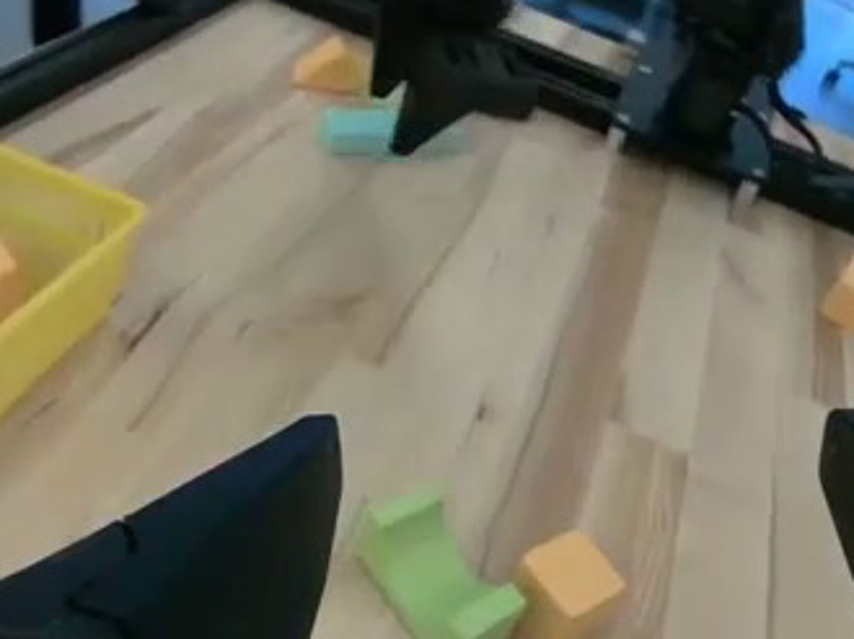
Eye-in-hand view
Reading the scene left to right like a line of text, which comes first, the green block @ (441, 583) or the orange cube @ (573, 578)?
The green block
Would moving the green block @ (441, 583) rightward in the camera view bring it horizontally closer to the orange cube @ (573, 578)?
Yes
